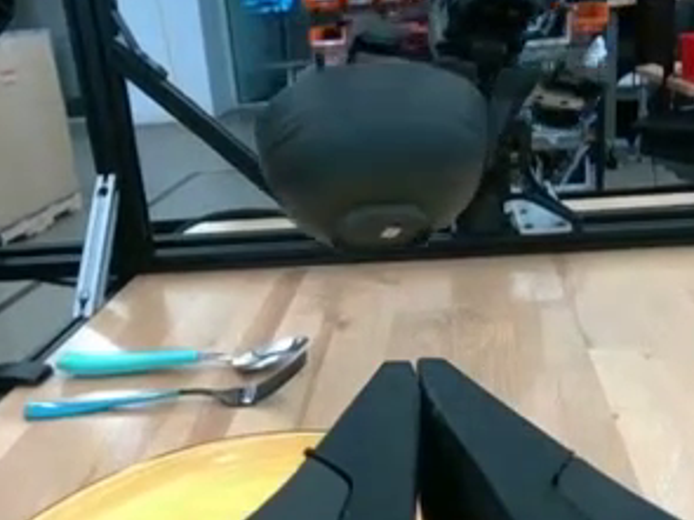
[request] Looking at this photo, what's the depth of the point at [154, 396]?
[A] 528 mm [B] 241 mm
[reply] [A] 528 mm
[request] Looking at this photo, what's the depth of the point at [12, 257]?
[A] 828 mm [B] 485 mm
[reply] [A] 828 mm
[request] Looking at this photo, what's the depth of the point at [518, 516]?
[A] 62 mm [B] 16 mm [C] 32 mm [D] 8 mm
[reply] [A] 62 mm
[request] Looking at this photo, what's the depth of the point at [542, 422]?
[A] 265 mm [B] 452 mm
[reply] [B] 452 mm
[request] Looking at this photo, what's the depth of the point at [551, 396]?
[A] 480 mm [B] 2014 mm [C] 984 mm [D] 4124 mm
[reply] [A] 480 mm
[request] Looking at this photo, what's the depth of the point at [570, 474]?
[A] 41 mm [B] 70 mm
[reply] [B] 70 mm
